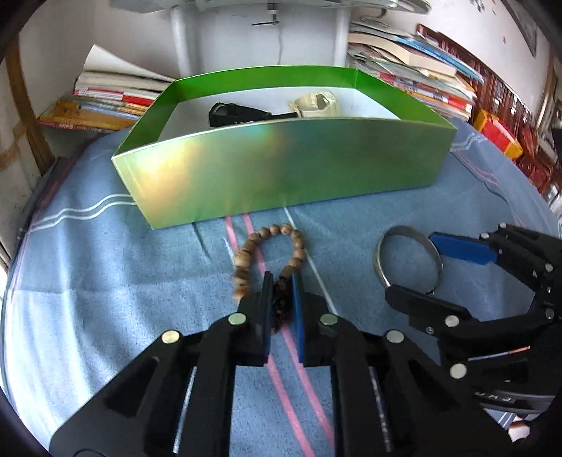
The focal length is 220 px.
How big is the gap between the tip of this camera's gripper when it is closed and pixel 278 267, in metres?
0.009

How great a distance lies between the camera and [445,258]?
13.7 centimetres

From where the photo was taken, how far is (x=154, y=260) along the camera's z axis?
0.448ft

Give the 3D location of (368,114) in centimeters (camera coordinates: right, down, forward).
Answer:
(12.3, -15.3, 25.7)

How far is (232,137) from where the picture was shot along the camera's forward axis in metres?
0.110

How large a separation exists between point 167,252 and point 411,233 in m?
0.188

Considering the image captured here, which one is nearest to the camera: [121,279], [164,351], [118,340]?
[164,351]

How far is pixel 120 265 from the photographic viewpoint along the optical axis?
0.131 metres

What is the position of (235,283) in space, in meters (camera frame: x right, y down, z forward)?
(-0.026, 0.035, 0.122)

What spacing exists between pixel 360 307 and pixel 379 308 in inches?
0.51

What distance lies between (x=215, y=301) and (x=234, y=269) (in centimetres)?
2.5

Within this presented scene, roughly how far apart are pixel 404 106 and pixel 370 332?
238mm

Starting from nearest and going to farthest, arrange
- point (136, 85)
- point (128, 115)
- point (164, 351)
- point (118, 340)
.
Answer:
point (164, 351), point (118, 340), point (136, 85), point (128, 115)

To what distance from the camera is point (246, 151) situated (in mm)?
120

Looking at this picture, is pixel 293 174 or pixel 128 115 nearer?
pixel 293 174

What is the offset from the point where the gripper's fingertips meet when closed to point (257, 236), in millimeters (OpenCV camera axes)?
(-16, -26, 16)

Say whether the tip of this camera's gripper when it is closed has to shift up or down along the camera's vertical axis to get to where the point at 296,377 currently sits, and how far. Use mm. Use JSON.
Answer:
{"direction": "down", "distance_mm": 47}

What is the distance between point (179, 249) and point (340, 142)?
0.436 ft

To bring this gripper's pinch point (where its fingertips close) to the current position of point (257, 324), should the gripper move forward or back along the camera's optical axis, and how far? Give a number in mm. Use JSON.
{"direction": "back", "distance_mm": 53}

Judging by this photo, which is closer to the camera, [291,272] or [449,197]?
[291,272]

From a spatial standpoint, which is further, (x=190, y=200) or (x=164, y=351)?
(x=190, y=200)

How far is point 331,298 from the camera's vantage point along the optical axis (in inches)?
4.84

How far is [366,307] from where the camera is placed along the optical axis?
11.8 centimetres

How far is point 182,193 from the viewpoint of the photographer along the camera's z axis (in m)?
0.132

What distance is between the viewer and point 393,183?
17.2cm

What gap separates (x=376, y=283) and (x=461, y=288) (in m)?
0.080

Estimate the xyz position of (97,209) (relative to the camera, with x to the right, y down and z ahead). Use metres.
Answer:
(-0.194, -0.015, 0.167)
